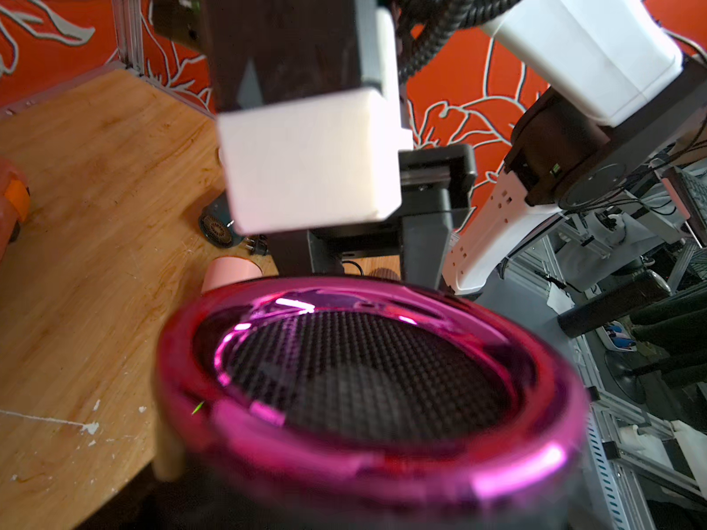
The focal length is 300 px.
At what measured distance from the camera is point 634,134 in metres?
0.240

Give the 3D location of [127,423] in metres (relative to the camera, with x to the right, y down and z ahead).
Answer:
(-0.247, 0.161, 0.322)

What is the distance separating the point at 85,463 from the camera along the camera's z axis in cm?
29.3

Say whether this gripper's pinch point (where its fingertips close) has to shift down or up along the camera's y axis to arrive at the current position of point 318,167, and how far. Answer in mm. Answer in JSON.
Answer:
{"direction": "up", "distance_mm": 64}

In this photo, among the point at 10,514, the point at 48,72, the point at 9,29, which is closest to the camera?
the point at 10,514

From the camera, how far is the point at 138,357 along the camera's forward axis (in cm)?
35.6

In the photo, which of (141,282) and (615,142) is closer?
(615,142)

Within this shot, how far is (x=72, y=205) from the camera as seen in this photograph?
1.354 feet

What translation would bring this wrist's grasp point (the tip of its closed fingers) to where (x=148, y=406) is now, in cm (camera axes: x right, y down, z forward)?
(-23.3, 10.3, 24.2)

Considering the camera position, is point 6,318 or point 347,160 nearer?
point 347,160

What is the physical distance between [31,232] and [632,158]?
0.671 meters

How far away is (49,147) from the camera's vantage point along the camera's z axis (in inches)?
17.41

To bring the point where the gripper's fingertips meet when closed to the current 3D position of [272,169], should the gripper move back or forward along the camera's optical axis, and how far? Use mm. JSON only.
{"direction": "back", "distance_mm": 44}

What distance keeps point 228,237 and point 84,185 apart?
22.4cm

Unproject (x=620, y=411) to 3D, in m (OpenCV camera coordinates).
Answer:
(0.627, 0.323, 0.723)

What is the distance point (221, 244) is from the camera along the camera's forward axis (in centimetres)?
47.5

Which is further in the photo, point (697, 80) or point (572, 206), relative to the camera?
point (572, 206)

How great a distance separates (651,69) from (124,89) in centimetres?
78.3

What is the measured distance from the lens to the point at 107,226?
420 mm

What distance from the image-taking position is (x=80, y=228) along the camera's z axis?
40.2 centimetres

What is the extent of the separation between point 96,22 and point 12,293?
0.516m

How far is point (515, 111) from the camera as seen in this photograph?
604mm

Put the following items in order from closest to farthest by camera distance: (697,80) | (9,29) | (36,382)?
1. (697,80)
2. (36,382)
3. (9,29)

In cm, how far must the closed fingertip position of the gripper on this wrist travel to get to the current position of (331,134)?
8.3

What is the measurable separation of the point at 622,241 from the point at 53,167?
172.1 cm

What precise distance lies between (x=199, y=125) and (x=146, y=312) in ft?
1.337

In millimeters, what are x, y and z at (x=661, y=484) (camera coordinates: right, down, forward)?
(558, 373, 563)
